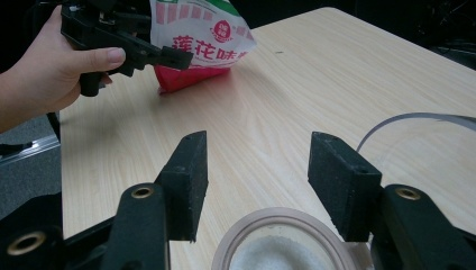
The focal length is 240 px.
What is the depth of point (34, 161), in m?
1.210
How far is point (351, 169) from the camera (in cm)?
7.3
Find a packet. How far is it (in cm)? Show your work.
Position in the image: (199, 26)
Edge pixels: (157, 46), (251, 34)
Apparent size = sqrt((251 - 157)**2 + (46 - 34)**2) = 95 px
Physical size ~ 12.5 cm
Distance from the camera = focal length * physical size / apparent size = 240 * 12.5 / 95 = 31.6 cm
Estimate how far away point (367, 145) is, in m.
0.121
